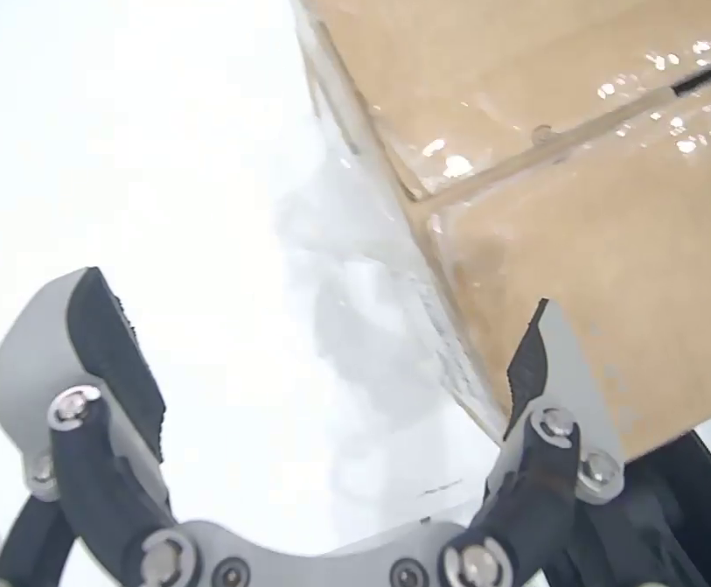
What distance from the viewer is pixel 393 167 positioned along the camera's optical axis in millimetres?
159

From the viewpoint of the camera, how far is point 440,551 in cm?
6.4

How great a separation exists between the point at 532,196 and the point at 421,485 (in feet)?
0.818

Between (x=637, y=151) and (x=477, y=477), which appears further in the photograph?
(x=477, y=477)

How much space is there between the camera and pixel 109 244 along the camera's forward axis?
317 mm

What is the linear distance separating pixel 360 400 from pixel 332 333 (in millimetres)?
55

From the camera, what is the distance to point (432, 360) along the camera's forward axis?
12.82 inches

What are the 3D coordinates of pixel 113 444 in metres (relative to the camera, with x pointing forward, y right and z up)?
(0.073, -0.044, -0.028)

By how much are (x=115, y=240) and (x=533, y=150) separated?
303 mm

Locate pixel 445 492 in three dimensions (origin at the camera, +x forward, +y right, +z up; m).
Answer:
(0.329, 0.070, -0.154)

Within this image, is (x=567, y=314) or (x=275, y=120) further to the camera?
(x=275, y=120)

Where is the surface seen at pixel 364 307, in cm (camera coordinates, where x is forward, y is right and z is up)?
(32.4, 0.7, -1.1)

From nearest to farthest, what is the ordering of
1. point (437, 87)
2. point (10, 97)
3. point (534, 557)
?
point (534, 557) → point (437, 87) → point (10, 97)

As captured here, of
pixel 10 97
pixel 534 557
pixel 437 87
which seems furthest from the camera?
pixel 10 97

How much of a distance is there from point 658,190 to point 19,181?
1.386ft

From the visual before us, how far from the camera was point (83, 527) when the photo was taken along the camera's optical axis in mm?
63

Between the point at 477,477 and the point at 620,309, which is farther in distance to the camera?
the point at 477,477

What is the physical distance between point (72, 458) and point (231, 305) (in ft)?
0.848

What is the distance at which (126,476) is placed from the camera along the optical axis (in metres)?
0.070

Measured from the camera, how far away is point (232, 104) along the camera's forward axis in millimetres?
319

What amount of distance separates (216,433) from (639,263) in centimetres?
29.5

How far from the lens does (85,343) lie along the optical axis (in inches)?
3.35

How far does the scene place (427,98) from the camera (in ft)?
0.525
